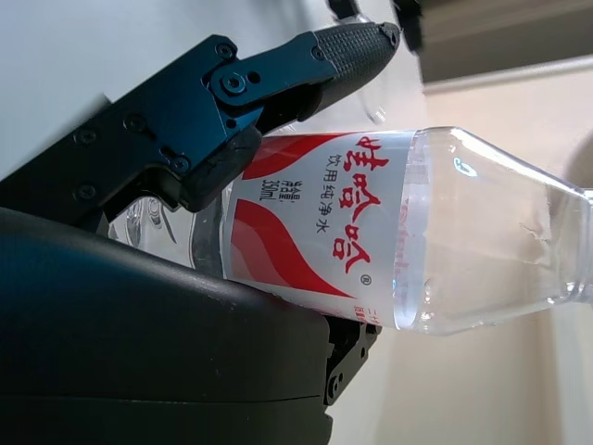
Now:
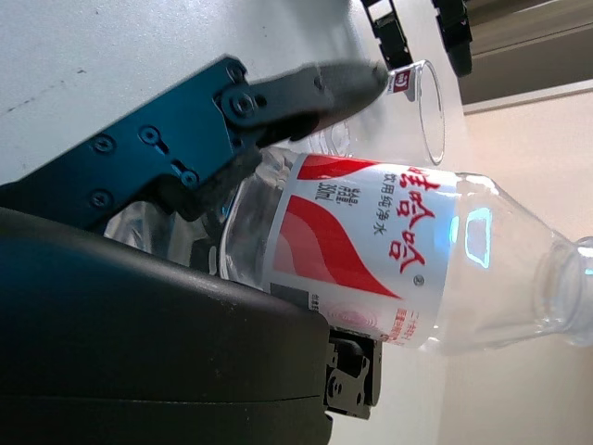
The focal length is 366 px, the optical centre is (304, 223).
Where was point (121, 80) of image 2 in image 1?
[39, 27]
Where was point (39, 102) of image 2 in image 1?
out of view
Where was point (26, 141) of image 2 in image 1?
out of view
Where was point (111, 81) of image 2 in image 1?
[27, 27]
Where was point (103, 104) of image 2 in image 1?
[17, 49]
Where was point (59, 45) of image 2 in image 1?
out of view
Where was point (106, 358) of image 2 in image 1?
on the gripper
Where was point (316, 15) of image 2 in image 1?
out of view
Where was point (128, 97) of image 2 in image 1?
[46, 46]
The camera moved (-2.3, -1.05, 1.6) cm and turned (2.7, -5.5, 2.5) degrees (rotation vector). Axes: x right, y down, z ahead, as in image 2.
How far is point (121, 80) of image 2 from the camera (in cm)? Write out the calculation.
Same point in image 1: (39, 27)
Lens distortion: small
Corrected for the turn = (39, 27) rotated by (-2.7, 5.5, -2.5) degrees = (87, 70)
Parallax in x = 87 − 121 = -34 px
Pixels from centre = 87 − 304 = -217 px
Depth = (focal length × move right − pixels from centre × move ahead) / parallax = (366 × (-2.3) − (-217) × 1.6) / (-34) = (-841.8 − (-347.2)) / (-34) = -494.6 / (-34) = 14.5 cm
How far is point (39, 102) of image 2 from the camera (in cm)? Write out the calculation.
Same point in image 1: out of view, so can't triangulate
Estimated depth ≈ 11.8 cm
